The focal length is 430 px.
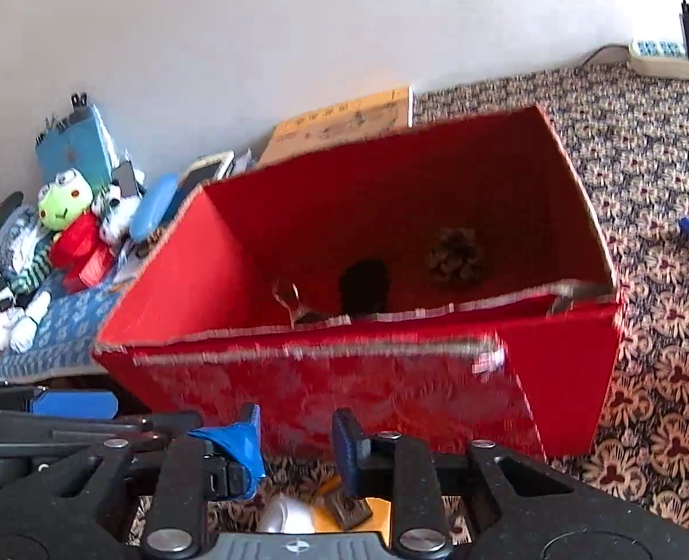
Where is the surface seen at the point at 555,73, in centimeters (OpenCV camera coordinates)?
(33.0, -31.8, 55.4)

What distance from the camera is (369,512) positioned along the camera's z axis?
21.4 centimetres

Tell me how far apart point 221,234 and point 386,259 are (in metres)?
0.148

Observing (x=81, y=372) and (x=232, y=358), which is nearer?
(x=232, y=358)

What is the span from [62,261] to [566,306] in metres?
0.787

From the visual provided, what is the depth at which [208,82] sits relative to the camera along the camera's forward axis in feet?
2.314

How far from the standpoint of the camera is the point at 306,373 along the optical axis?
0.188m

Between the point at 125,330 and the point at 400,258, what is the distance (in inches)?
9.06

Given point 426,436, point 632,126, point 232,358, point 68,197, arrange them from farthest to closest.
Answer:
point 68,197
point 632,126
point 426,436
point 232,358

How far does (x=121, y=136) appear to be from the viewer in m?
0.807

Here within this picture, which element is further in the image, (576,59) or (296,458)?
(576,59)

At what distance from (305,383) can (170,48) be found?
72.5cm

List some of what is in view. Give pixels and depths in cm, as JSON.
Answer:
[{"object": "table", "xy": [647, 395], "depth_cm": 21.3}]

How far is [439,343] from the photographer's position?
153 millimetres

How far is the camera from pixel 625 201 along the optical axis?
33.1cm

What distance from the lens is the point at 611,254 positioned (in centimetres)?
29.9

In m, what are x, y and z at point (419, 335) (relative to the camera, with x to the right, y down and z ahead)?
(0.028, 0.020, 0.158)

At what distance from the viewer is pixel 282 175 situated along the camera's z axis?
1.109 feet
